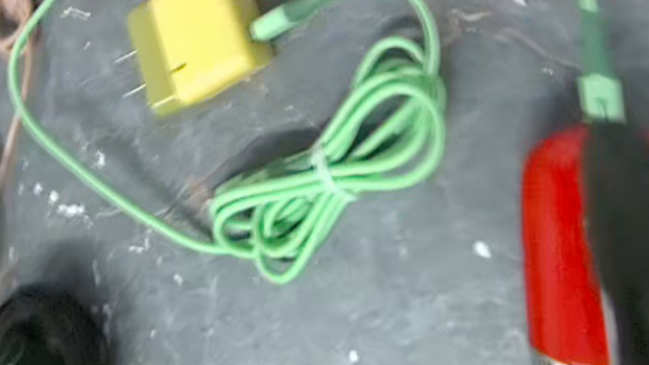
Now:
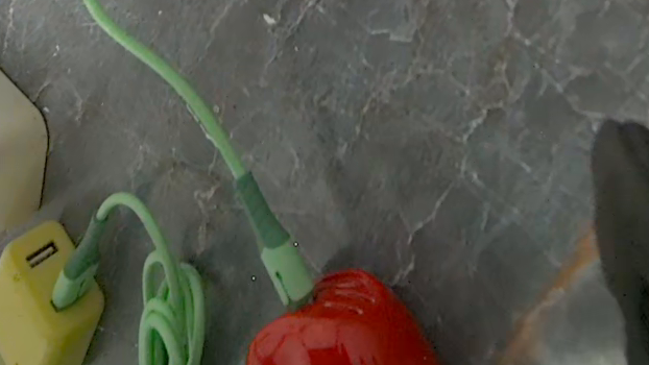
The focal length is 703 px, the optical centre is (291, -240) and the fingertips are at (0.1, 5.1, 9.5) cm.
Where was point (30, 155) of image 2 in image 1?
out of view
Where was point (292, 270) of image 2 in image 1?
[614, 103]
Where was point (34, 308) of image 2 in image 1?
[233, 27]
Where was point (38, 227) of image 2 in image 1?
out of view
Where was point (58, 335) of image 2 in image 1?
[252, 58]
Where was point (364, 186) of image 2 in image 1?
out of view
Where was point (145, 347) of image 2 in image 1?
[360, 111]
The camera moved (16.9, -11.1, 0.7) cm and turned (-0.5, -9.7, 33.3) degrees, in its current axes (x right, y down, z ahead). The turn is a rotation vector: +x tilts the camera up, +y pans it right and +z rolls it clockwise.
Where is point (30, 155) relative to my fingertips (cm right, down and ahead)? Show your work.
In image 1: out of view, so can't triangulate
Estimated depth ≈ 28.2 cm
Right of the camera ≈ -10.5 cm
Down from the camera ≈ 14.8 cm
Offset = (right, down, depth) - fingertips = (-10.5, 14.8, 28.2) - (0.1, 5.1, 9.5) = (-10.6, 9.7, 18.7) cm
If I closed now, would that point be between the fingertips? no
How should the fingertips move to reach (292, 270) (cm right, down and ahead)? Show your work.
In image 1: (614, 103)
Lens distortion: small
With the camera's turn undone = (614, 103) rotated by (0.5, 9.7, -33.3) degrees = (922, -160)
Shift in x = 922 - 292 = 630 px
Pixels from centre = 922 - 291 = 631 px
Depth = (focal length · move right - pixels from centre · move ahead) / shift = (703 · 16.9 - 631 · 0.7) / 630 = (11880.7 - 441.7) / 630 = 11439 / 630 = 18.2 cm
Right of the camera ≈ 0.0 cm
Down from the camera ≈ 12.3 cm
Offset = (right, down, depth) - fingertips = (0.0, 12.3, 18.2) - (0.1, 5.1, 9.5) = (-0.1, 7.2, 8.7) cm
If I closed now, would that point be between the fingertips? no
